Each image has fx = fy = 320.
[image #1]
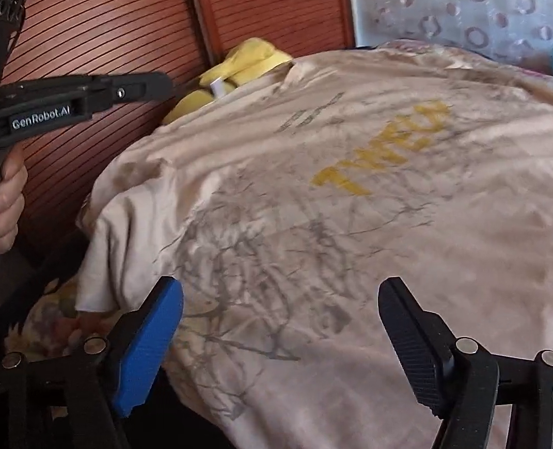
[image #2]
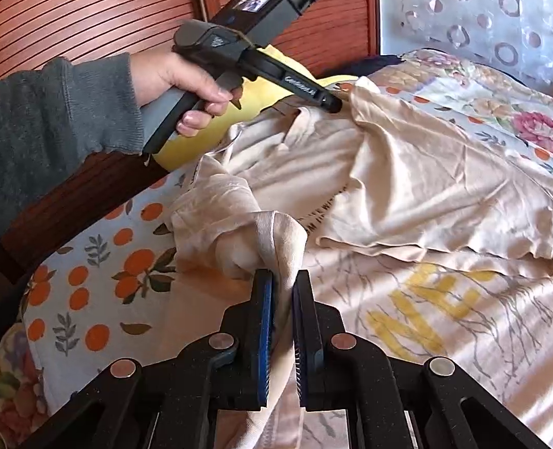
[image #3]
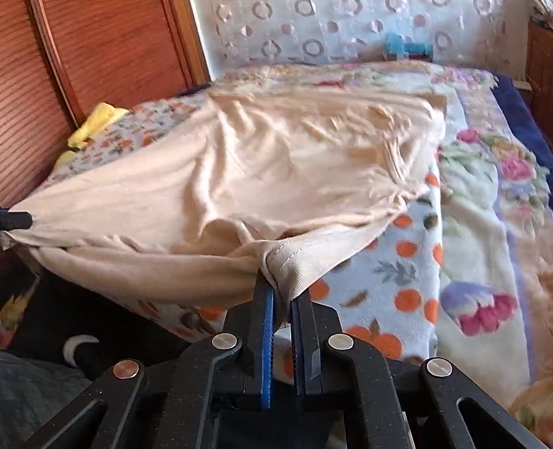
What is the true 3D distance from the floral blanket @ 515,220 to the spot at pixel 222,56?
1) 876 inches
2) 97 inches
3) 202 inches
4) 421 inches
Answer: 2
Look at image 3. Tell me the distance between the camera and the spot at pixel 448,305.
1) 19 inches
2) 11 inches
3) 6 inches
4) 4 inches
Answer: 1
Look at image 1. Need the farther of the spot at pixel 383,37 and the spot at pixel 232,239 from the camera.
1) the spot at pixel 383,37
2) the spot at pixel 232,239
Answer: 1
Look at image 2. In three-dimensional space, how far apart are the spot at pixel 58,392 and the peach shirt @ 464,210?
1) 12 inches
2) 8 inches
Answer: 1
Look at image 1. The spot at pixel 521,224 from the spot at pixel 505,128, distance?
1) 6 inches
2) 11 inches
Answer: 1
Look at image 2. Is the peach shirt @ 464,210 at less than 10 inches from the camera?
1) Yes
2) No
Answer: 1
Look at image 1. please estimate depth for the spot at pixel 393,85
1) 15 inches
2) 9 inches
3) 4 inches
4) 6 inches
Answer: 1
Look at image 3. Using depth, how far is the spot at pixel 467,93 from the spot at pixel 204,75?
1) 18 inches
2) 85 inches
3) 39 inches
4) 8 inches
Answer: 2
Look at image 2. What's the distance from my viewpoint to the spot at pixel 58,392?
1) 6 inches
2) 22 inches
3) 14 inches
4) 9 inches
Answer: 1
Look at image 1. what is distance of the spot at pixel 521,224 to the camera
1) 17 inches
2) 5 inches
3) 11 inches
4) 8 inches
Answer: 4
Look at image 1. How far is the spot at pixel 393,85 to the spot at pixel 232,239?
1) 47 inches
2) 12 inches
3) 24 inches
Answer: 2
